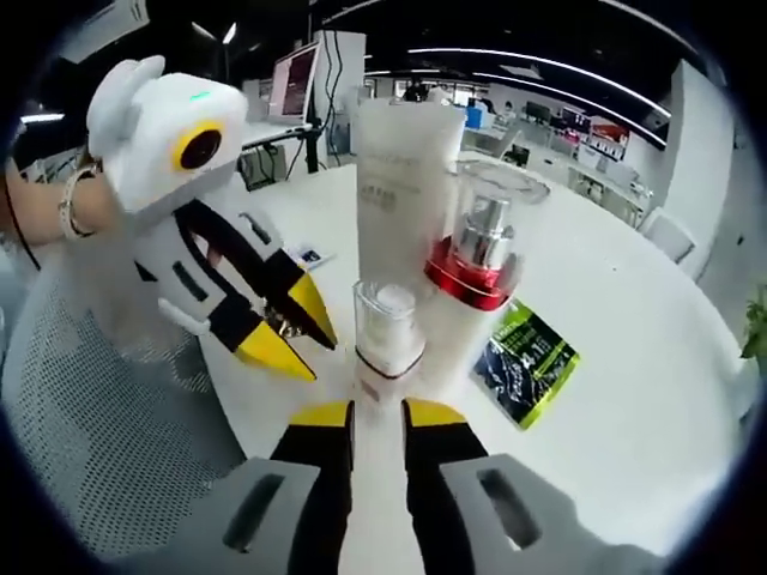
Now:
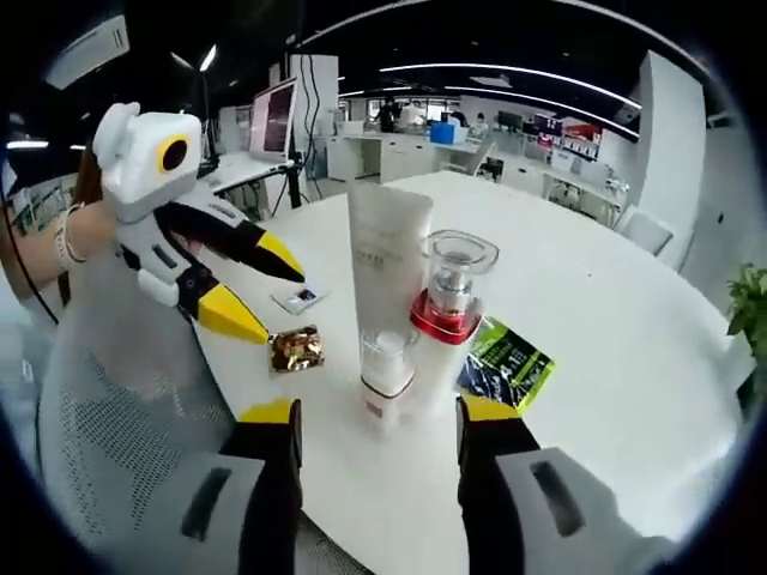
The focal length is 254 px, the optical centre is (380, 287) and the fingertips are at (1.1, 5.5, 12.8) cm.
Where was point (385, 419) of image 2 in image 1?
[382, 404]
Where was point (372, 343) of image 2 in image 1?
[371, 298]
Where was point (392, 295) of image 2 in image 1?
[403, 239]
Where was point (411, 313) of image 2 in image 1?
[427, 263]
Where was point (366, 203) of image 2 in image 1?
[378, 119]
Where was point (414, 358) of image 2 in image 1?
[426, 326]
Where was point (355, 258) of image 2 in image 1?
[360, 198]
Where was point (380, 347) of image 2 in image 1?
[381, 304]
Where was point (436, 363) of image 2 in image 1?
[456, 334]
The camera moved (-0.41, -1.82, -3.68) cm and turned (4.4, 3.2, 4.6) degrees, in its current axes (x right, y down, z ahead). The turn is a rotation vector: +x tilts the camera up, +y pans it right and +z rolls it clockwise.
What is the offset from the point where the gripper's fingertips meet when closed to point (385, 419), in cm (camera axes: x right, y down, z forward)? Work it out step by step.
Same point in image 1: (382, 404)
Lens distortion: too large to triangulate
Depth by eye ~ 16.9 cm
Right of the camera ~ 0.4 cm
Down from the camera ~ 9.8 cm
From the fingertips = (right, down, depth) - fingertips = (0.4, 9.8, 16.9) - (1.1, 5.5, 12.8) = (-0.7, 4.3, 4.1) cm
Between the fingers? no
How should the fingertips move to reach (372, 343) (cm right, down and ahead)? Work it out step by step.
Same point in image 1: (371, 298)
Lens distortion: small
Without the rotation = (371, 298) rotated by (-4.4, -3.2, -4.6) degrees = (358, 319)
Parallax in y = 319 - 343 = -24 px
Pixels from centre = 319 - 287 = 32 px
Depth = (focal length * move down - pixels from centre * move ahead) / parallax = (254 * (-1.82) - 32 * (-3.68)) / (-24) = (-462.28 - (-117.76)) / (-24) = -344.52 / (-24) = 14.4 cm
Right of the camera = (x - centre x) * depth / focal length = (372 - 380) * 14.4 / 254 = -0.5 cm
Down from the camera = (y - centre y) * depth / focal length = (343 - 287) * 14.4 / 254 = 3.2 cm
From the fingertips = (right, down, depth) - fingertips = (-0.5, 3.2, 14.4) - (1.1, 5.5, 12.8) = (-1.6, -2.3, 1.6) cm
Between the fingers? no
